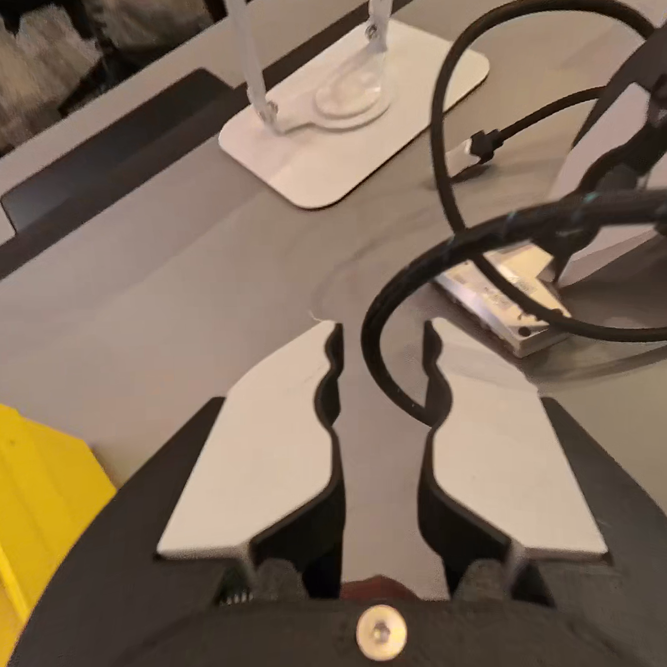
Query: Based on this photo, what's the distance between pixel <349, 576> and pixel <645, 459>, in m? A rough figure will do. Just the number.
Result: 0.17
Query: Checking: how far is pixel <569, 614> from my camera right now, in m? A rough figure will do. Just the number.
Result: 0.05
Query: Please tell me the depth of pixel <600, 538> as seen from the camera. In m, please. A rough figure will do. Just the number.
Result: 0.06
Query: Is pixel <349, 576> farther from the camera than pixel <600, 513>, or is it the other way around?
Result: pixel <349, 576>
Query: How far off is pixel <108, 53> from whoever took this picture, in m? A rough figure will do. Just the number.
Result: 1.61
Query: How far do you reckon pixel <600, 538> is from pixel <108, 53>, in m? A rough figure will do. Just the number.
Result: 2.03
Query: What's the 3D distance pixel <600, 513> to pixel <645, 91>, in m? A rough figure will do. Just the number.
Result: 0.24
